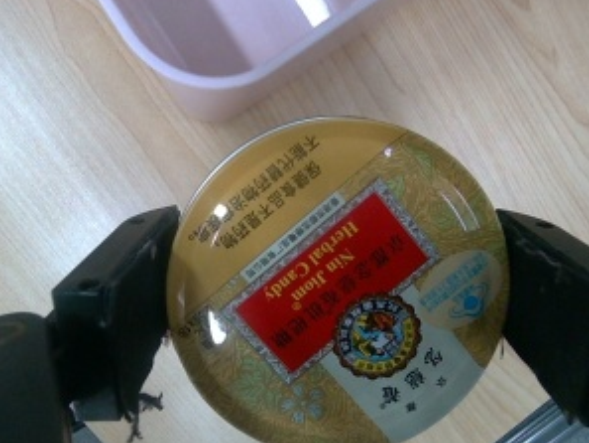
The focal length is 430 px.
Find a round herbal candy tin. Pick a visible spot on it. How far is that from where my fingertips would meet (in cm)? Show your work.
Where the fingertips would meet: at (322, 249), depth: about 11.2 cm
Round herbal candy tin: at (338, 279), depth: about 8.3 cm
Forward = object depth - fingertip depth = 8.3 - 11.2 = -2.9 cm
Right of the fingertips: about 0.1 cm
Down from the fingertips: about 0.4 cm
Straight-line distance = sqrt(forward^2 + right^2 + down^2) = sqrt((-2.9)^2 + 0.1^2 + 0.4^2) = 2.9 cm
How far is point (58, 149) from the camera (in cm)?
22.3
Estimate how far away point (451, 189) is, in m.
0.08
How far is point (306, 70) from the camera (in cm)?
23.7
